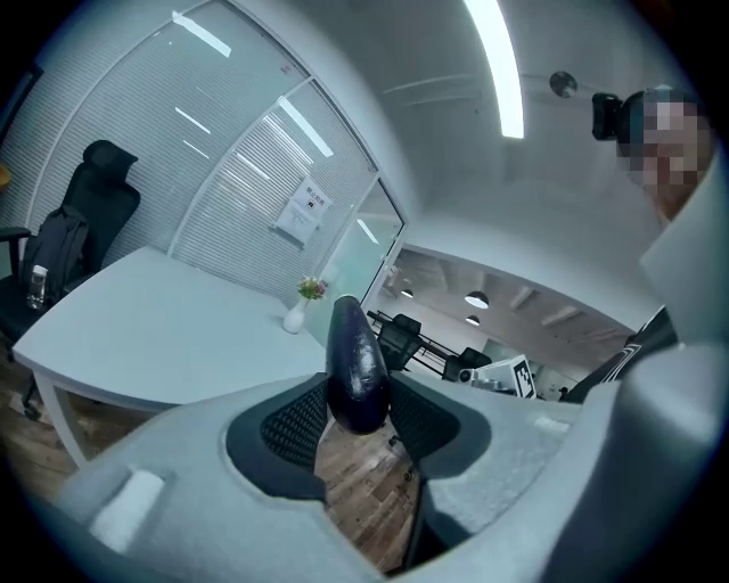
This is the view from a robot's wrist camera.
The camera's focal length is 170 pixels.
Is the point at (352, 322) more remote from the camera than the point at (486, 314)? Return a boolean.
false
what depth is the point at (448, 310) at
Tell me briefly.
Around 20.5 feet.
Using depth, how far is the point at (506, 379) from the point at (448, 310)? Tell me briefly.
roughly 22.6 feet
Does the point at (426, 216) lie beyond 3.5 feet of the camera? Return a boolean.
true
How far are the point at (385, 224) and the point at (486, 314) from each other? Tell me briefly.
Around 19.4 feet, point to point.
Please determine whether the point at (506, 379) is closer to the camera than the point at (306, 213). Return a boolean.
true
Compute the depth of the point at (385, 224) in camera coordinates. Tell me briefly.
Looks like 7.3 feet.
